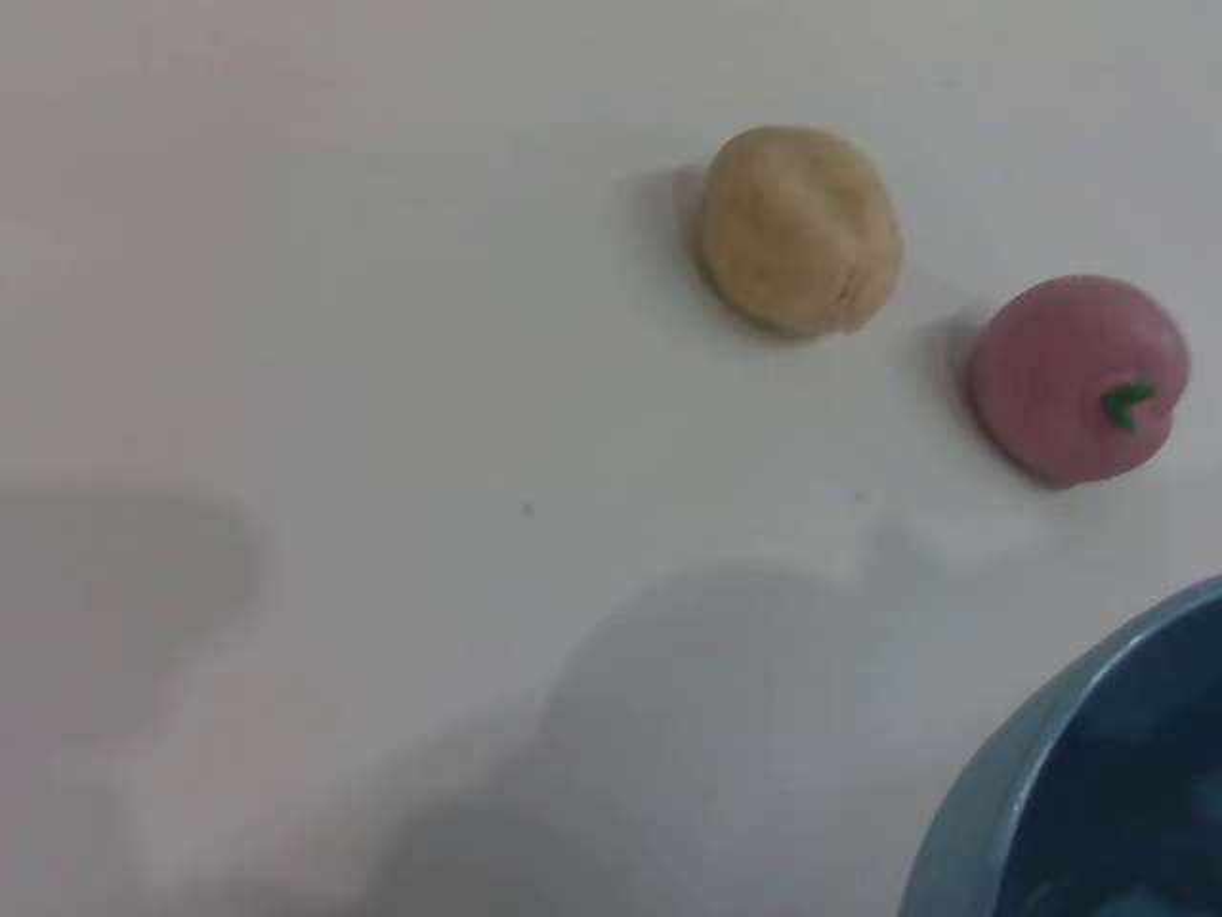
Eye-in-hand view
What would you say the width of the pink peach-like ball at x=1068, y=379 is? 65 millimeters
